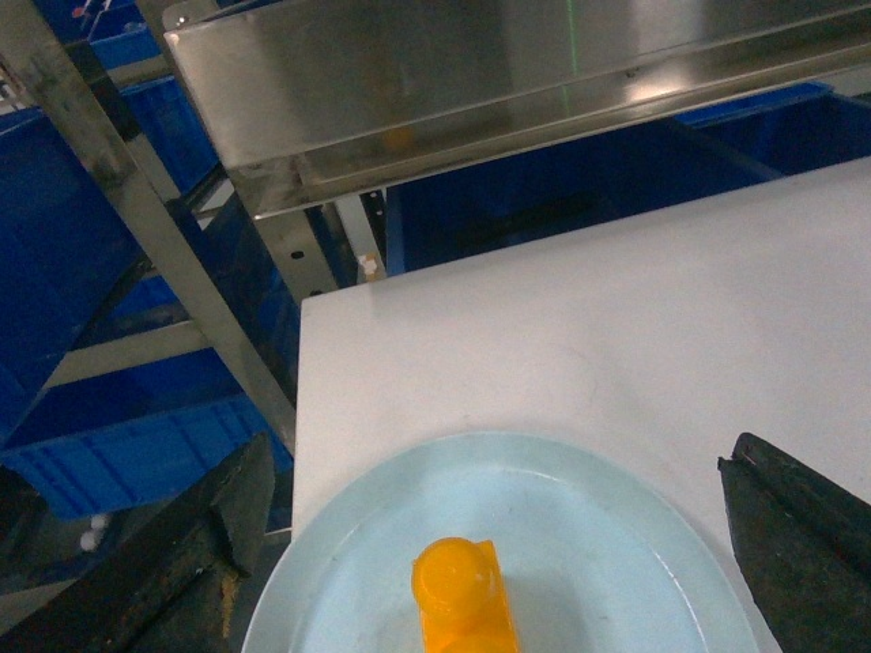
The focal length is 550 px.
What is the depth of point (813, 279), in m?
0.316
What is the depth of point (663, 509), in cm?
22.0
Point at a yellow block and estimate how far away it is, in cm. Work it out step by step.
Position in the image: (464, 599)
Endpoints: (419, 608), (505, 590)
Span in the image = √((505 - 419)² + (608 - 590)²) = 88 px
Physical span ≈ 2.9 cm
Distance from the camera = focal length · physical span / span in the image = 550 · 2.9 / 88 = 18.1 cm
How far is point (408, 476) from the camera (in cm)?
25.7
